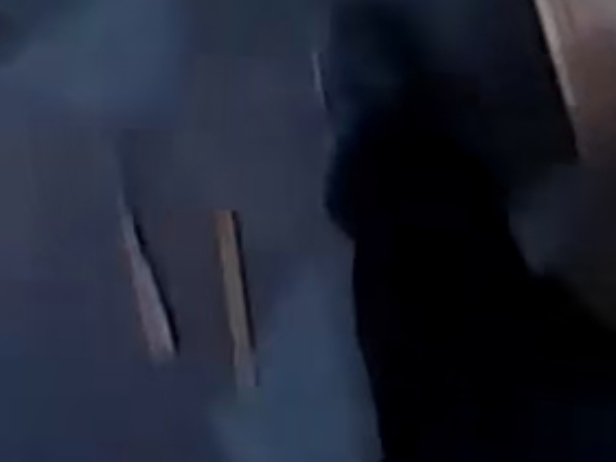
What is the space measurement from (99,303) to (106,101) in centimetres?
24.0

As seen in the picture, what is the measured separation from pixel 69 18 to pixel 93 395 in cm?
44.5

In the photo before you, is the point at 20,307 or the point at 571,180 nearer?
the point at 571,180

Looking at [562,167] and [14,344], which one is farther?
[14,344]

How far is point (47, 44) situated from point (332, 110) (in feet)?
1.090

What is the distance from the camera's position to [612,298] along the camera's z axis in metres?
1.340

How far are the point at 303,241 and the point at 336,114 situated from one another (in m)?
0.150

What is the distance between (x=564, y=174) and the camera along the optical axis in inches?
51.54

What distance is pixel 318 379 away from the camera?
1.664 meters

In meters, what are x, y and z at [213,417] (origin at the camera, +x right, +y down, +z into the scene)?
(-0.110, 0.218, 1.703)

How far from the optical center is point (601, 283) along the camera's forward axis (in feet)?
4.399

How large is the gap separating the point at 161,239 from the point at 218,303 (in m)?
0.099

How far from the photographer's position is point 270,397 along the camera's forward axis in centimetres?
168.4

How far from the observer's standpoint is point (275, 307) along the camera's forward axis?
167.3cm

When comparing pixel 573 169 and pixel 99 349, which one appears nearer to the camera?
pixel 573 169

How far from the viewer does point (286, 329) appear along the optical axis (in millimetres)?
1672

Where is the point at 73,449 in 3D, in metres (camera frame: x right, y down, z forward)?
(-0.280, 0.263, 1.724)

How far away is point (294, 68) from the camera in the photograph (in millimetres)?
1604

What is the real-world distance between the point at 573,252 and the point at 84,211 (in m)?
0.603

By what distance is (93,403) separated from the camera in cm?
172.0

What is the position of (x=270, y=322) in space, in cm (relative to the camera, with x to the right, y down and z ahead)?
(-4.3, 10.6, 167.8)
